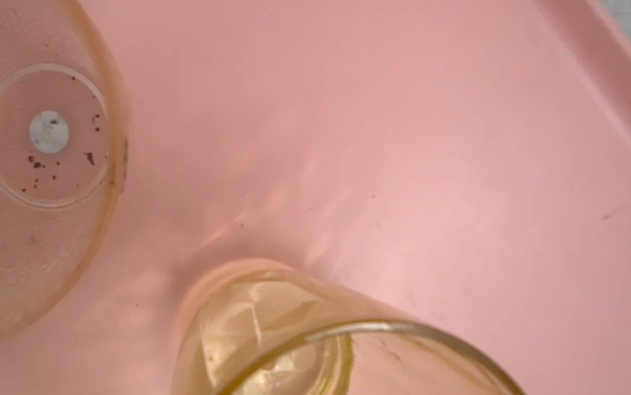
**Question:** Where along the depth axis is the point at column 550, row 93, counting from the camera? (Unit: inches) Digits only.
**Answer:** 7.2

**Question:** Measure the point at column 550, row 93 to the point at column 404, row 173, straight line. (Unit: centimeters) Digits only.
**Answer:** 5.1

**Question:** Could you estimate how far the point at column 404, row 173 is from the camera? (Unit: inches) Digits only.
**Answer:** 6.9

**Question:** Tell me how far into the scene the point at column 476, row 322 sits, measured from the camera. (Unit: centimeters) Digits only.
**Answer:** 18.8

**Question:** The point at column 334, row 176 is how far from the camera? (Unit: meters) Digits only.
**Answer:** 0.170

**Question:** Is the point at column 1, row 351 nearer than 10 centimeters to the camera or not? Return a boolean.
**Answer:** false

